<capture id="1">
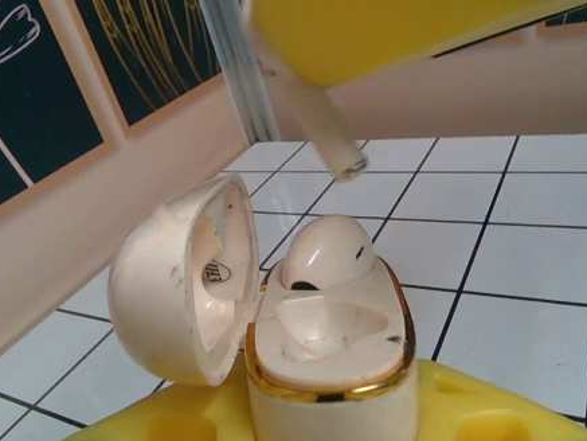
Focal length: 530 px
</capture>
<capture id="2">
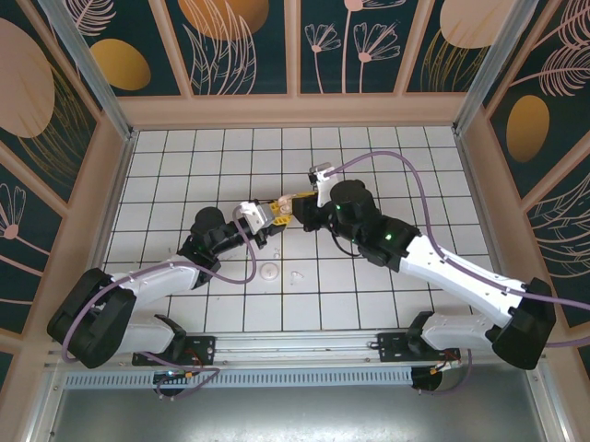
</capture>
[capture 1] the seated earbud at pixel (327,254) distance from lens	8.4 cm.
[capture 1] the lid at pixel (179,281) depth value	6.0 cm.
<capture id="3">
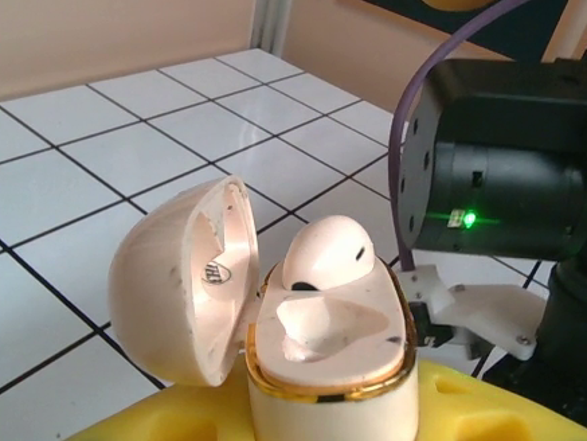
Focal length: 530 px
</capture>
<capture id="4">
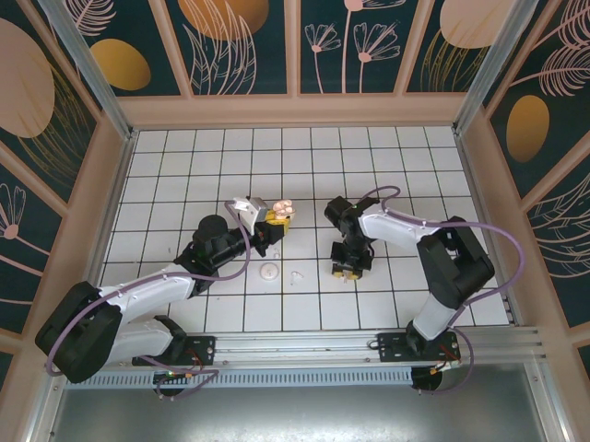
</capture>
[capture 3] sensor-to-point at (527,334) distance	23.9 cm.
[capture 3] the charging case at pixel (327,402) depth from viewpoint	5.8 cm.
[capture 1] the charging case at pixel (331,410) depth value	5.8 cm.
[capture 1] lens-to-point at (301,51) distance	6.8 cm.
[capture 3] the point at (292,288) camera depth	8.2 cm.
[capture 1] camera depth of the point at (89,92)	64.2 cm.
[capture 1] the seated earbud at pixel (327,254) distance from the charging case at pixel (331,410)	3.0 cm.
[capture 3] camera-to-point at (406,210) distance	20.7 cm.
